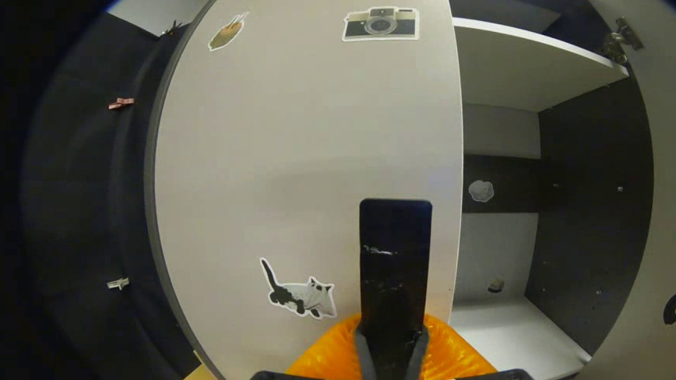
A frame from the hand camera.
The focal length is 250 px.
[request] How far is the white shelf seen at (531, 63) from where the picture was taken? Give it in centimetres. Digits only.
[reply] 19
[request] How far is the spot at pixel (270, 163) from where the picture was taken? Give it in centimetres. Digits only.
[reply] 16
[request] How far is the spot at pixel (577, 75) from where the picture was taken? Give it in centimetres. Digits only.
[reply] 16
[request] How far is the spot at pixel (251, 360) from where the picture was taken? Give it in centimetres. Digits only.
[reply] 18
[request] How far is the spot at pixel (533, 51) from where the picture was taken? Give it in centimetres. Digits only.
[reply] 16
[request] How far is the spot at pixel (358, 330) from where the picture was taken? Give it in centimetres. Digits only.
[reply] 10
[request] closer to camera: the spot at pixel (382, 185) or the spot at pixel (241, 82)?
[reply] spot at pixel (382, 185)
